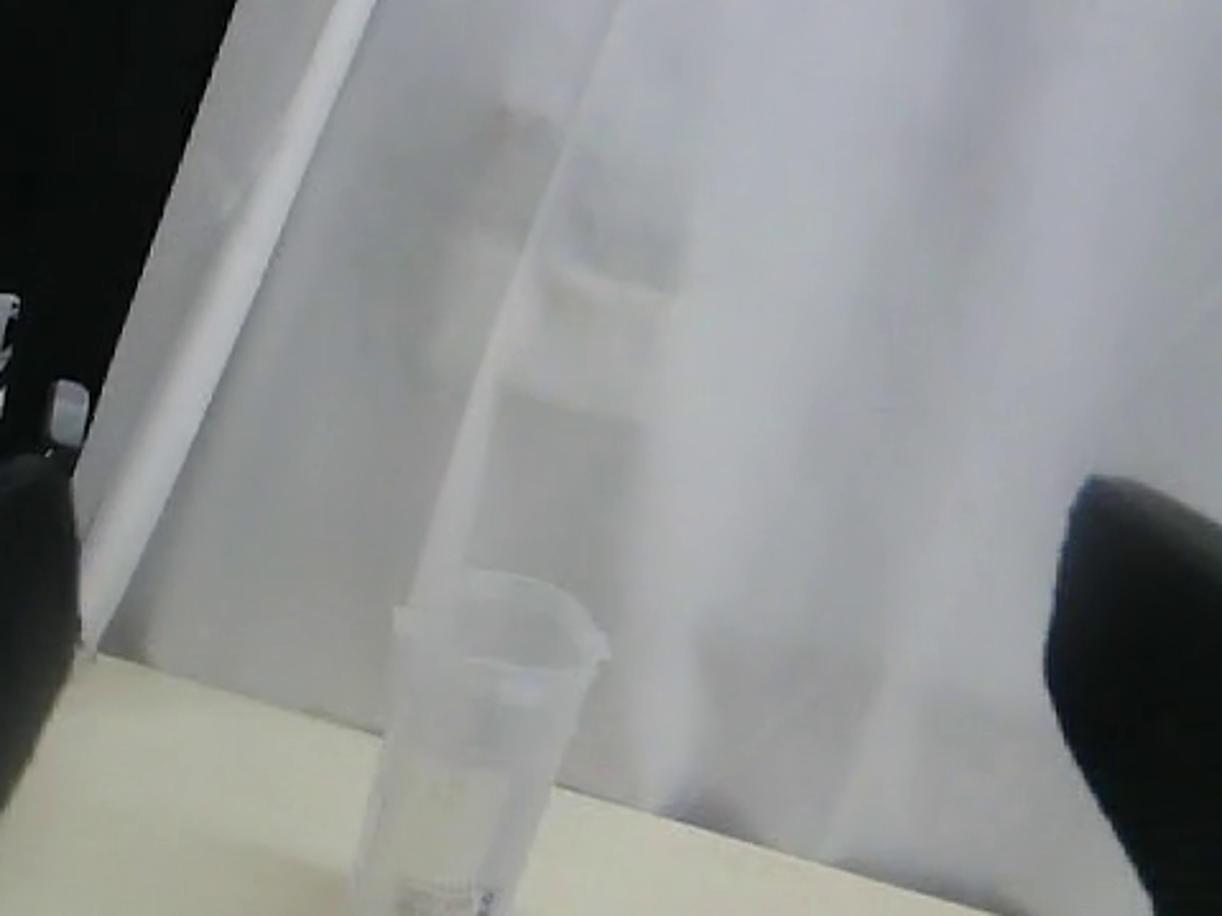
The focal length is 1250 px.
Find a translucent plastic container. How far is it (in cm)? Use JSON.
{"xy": [478, 769], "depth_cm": 48.8}
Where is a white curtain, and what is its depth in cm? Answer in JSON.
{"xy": [871, 233], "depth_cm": 63.1}
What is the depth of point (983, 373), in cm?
64.3
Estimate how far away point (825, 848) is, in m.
0.703
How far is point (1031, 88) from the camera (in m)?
0.619
